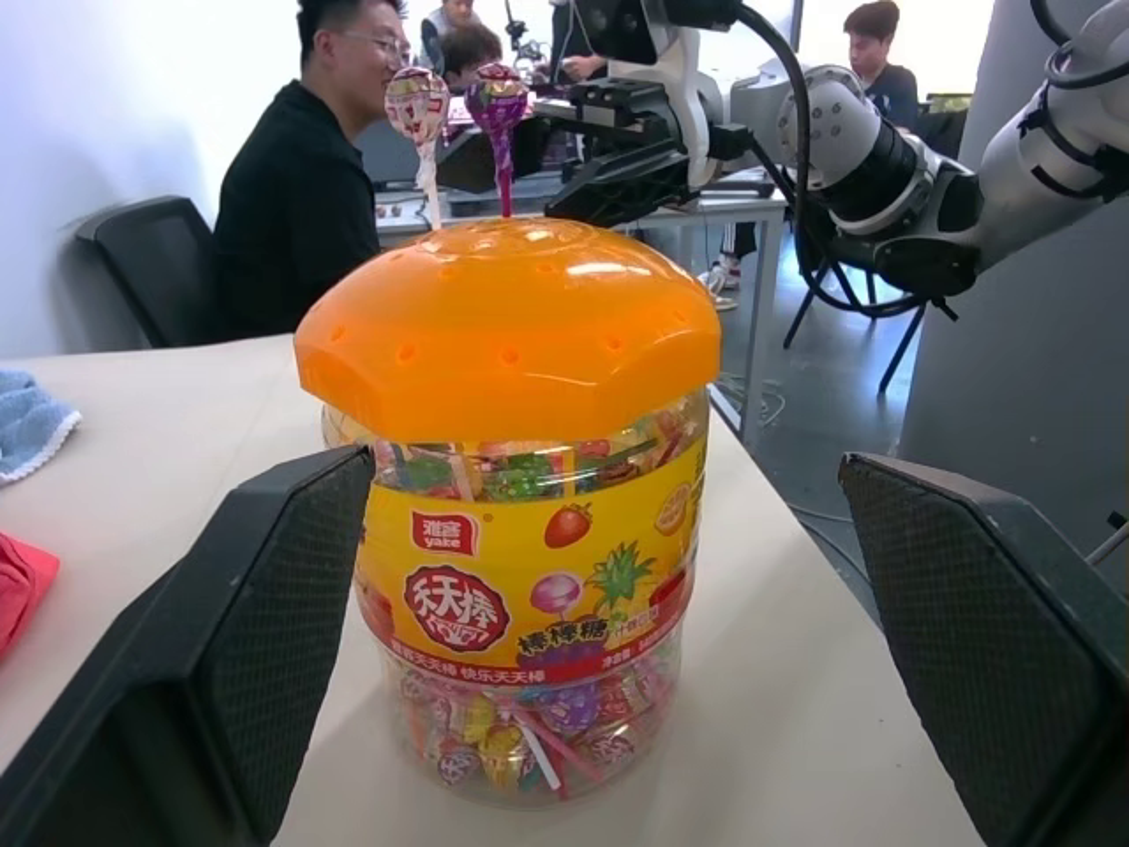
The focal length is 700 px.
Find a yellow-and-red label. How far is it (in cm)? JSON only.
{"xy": [542, 592], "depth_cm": 20.2}
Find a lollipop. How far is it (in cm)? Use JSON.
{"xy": [417, 97], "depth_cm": 28.3}
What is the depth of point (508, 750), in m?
0.249
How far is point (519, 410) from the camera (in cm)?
18.7
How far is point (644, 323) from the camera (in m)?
0.196
